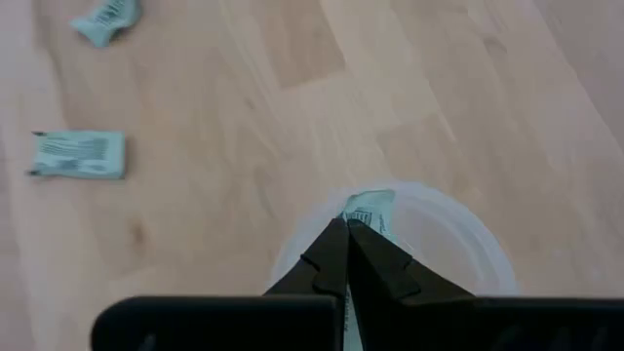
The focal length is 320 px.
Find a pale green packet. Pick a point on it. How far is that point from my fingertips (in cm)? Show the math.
Where the fingertips would meet: at (344, 230), depth ≈ 10.9 cm
Pale green packet: at (83, 154), depth ≈ 20.2 cm
Ahead = object depth - fingertip depth = 20.2 - 10.9 = 9.3 cm
Right of the fingertips ≈ -16.0 cm
Down from the fingertips ≈ -3.3 cm
Straight-line distance = sqrt(ahead^2 + right^2 + down^2) = sqrt(9.3^2 + (-16.0)^2 + (-3.3)^2) = 18.8 cm
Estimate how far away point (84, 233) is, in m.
0.20
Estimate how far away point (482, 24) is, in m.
0.22
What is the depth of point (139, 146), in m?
0.21
